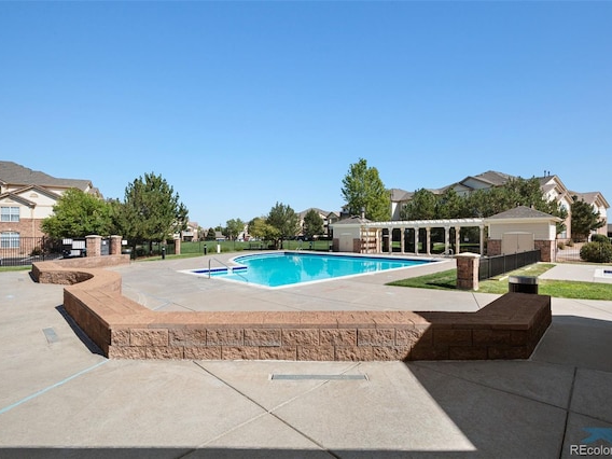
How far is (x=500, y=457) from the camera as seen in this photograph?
7.62 feet

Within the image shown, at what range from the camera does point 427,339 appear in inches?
164

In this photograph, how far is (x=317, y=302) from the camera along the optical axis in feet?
28.1

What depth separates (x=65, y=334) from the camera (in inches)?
207

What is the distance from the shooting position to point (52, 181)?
127ft

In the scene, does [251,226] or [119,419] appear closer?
[119,419]

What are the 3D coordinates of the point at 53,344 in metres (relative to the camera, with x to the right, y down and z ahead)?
(-3.95, 1.79, 4.80)

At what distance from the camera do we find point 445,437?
8.36 ft

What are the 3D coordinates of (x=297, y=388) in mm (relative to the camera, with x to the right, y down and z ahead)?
(-92, 1717, 3412)

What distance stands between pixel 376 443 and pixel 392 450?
0.46 ft

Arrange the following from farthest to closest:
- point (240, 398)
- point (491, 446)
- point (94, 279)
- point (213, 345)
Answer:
1. point (94, 279)
2. point (213, 345)
3. point (240, 398)
4. point (491, 446)

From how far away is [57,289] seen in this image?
32.6 ft

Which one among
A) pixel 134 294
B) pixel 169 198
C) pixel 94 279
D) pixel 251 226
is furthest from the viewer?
pixel 251 226

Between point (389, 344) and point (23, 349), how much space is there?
533 cm

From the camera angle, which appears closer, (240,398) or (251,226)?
(240,398)

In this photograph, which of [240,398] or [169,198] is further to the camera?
[169,198]

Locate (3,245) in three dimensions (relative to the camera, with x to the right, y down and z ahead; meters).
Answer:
(-30.18, 1.58, 30.51)

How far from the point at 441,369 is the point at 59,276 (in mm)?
12709

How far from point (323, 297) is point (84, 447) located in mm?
7218

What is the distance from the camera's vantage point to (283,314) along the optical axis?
467 cm

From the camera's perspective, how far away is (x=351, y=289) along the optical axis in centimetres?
1084

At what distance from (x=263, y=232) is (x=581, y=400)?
3437cm

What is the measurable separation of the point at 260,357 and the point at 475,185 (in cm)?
4933
